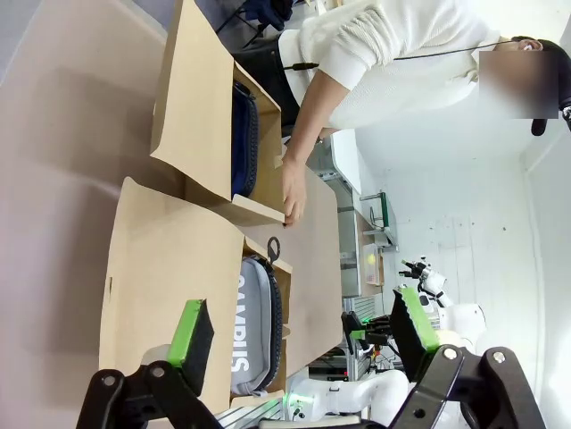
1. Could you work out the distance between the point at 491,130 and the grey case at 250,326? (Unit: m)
3.312
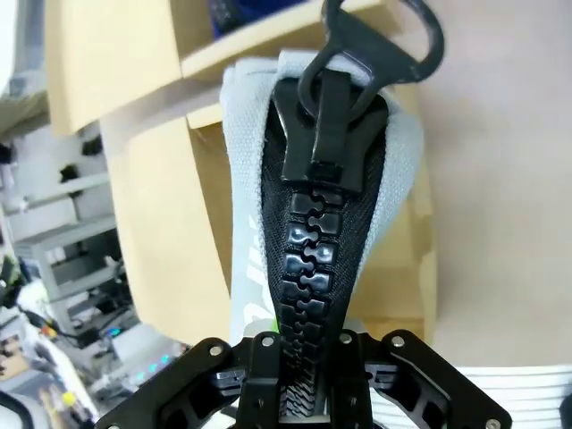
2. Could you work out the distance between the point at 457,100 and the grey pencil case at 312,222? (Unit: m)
0.225
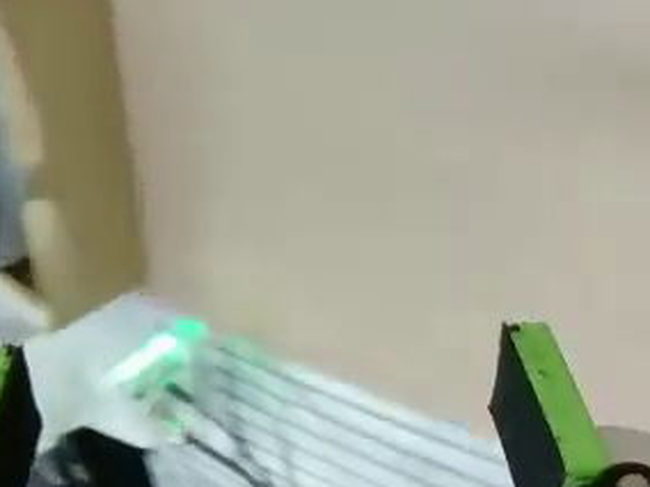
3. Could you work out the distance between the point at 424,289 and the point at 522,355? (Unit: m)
0.277
